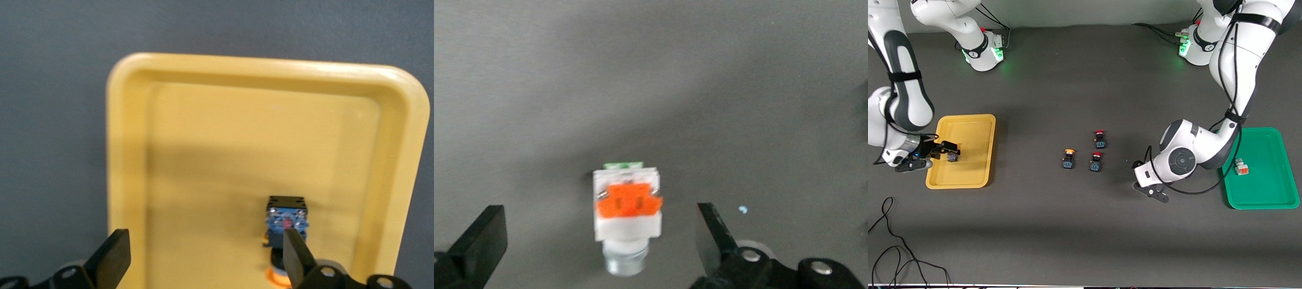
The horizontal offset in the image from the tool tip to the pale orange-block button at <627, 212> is 0.5 inches to the right.
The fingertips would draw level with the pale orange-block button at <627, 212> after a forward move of 0.7 inches.
